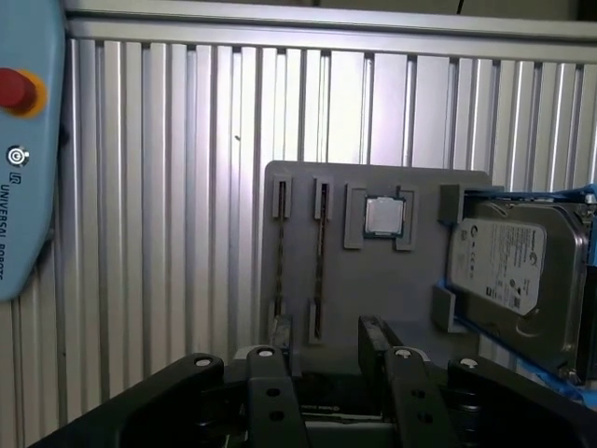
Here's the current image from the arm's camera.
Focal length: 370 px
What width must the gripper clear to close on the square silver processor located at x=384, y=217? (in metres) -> 0.033 m
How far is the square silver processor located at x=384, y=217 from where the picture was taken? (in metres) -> 0.325 m
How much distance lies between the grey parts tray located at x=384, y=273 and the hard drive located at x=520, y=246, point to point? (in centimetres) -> 12.4 cm
